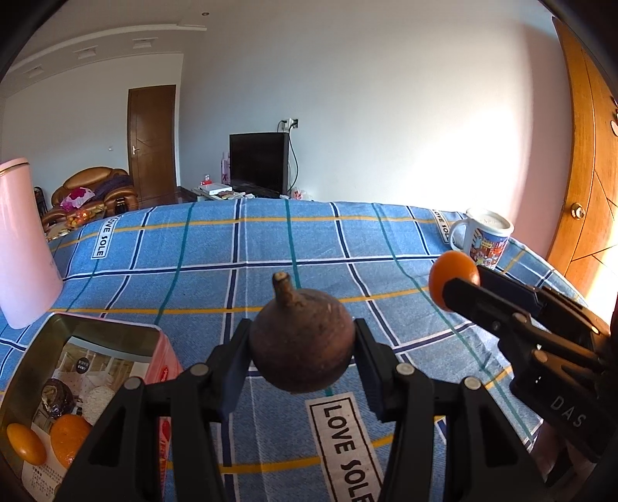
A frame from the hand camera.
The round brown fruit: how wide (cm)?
4.5 centimeters.
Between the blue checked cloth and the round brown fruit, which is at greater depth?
The blue checked cloth.
